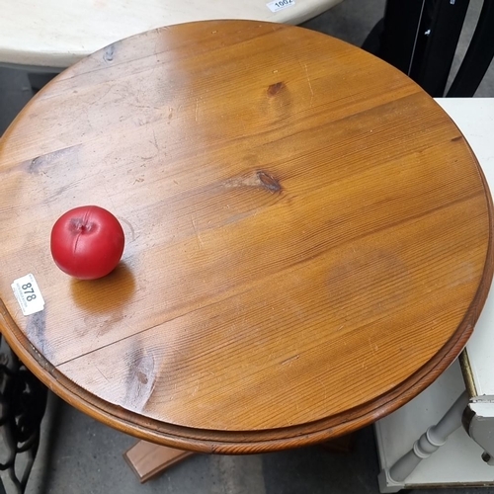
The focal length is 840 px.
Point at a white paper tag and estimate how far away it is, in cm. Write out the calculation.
Position in the image: (28, 294)
Opposite edges: (22, 277), (35, 312)
Size in the image = sqrt((35 - 22)^2 + (312 - 277)^2) = 37 px
Actual size ≈ 4.4 cm
Distance = focal length * actual size / size in the image = 840 * 4.4 / 37 = 99.9 cm
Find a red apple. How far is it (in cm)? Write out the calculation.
Position in the image: (87, 242)
Opposite edges: (60, 268), (115, 217)
Size in the image = sqrt((115 - 60)^2 + (268 - 217)^2) = 75 px
Actual size ≈ 8.4 cm
Distance = focal length * actual size / size in the image = 840 * 8.4 / 75 = 94.1 cm
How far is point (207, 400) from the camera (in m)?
0.92
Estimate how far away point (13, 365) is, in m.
1.41
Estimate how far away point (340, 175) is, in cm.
110.6
